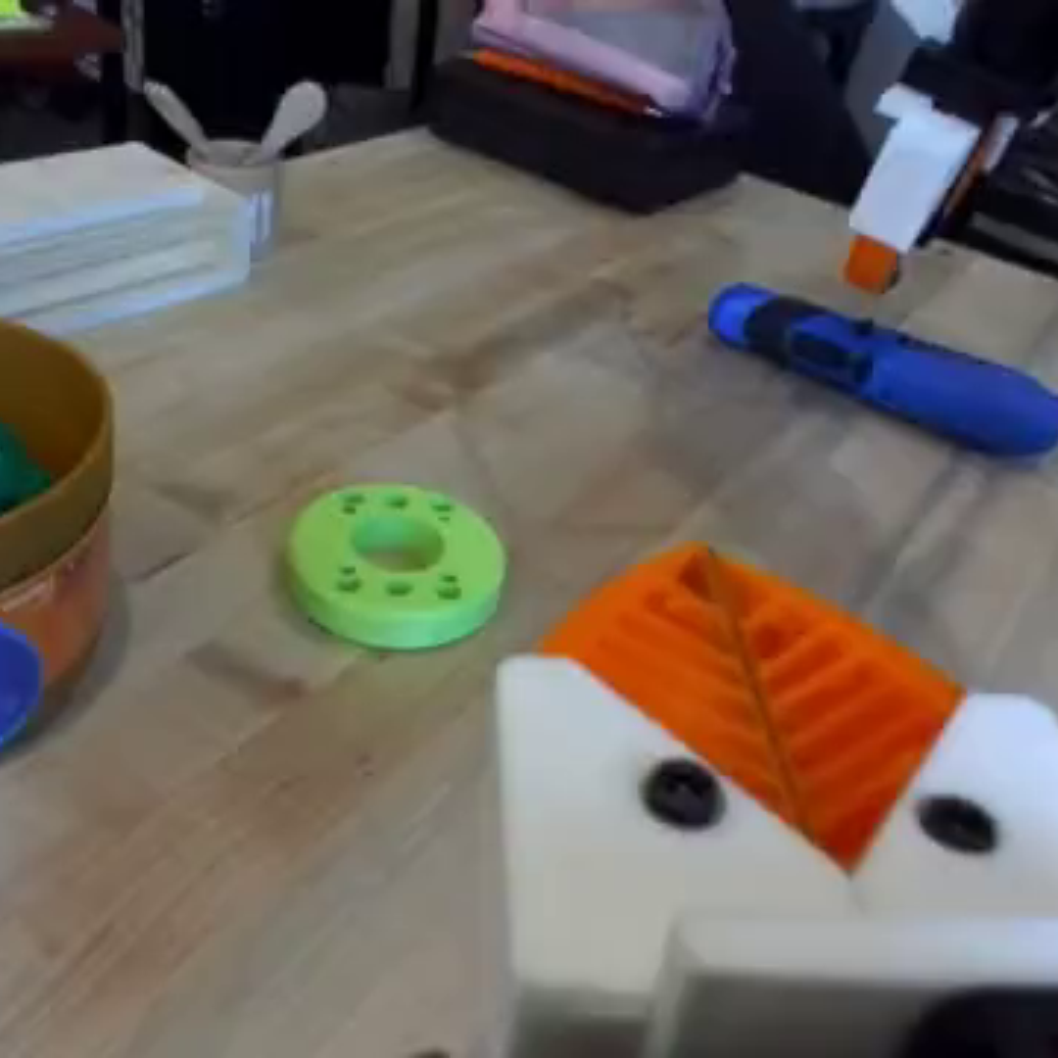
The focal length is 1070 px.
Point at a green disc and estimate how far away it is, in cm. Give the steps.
Pixel: (395, 553)
Endpoints: (289, 567), (504, 567)
Size in the image = 504 - 289 = 215 px
Physical size ≈ 8.5 cm
Distance from the camera = focal length · physical size / size in the image = 1070 · 8.5 / 215 = 42.3 cm
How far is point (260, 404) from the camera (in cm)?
54.9
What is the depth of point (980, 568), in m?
0.513
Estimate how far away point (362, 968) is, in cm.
30.8
